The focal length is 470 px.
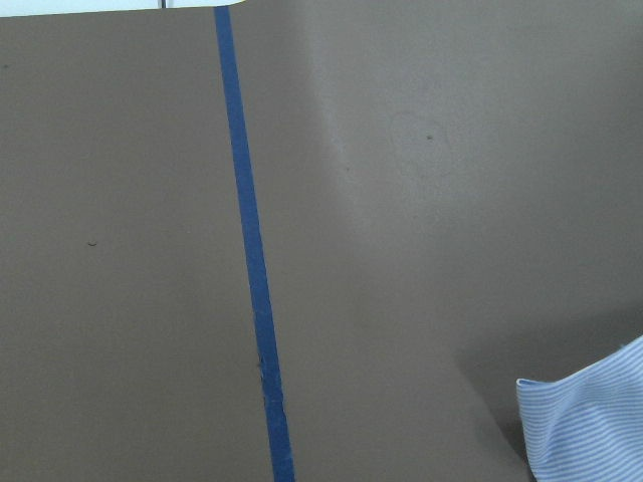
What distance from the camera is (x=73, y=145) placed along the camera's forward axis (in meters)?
0.273

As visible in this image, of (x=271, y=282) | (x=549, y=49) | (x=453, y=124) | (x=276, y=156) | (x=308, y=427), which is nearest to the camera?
(x=308, y=427)

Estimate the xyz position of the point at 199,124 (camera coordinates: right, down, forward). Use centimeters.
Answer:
(-7.5, -7.4, 28.7)

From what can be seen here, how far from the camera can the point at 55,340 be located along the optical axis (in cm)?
23.7

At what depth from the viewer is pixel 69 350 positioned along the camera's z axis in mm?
237

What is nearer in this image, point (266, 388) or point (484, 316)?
point (266, 388)

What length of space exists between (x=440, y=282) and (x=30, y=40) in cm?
29.5

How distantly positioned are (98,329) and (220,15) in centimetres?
21.7

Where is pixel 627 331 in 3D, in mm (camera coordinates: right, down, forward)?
(178, 51, 272)

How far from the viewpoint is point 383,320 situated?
0.847 ft

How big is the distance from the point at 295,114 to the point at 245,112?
1.24 inches

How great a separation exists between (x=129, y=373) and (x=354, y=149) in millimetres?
180

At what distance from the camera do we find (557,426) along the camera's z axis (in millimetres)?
240

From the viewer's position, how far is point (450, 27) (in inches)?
13.10

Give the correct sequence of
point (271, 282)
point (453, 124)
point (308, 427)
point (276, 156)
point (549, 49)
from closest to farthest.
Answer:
point (308, 427)
point (271, 282)
point (276, 156)
point (453, 124)
point (549, 49)

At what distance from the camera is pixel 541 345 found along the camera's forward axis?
0.264 meters

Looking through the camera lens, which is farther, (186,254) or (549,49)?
(549,49)

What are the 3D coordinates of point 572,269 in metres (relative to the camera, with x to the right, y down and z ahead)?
(0.150, 0.016, 0.280)

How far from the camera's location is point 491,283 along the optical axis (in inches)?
10.72

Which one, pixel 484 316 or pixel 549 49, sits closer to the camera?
pixel 484 316

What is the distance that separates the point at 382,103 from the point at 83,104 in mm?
185

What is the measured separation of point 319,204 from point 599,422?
188 mm

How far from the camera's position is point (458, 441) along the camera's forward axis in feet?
0.795
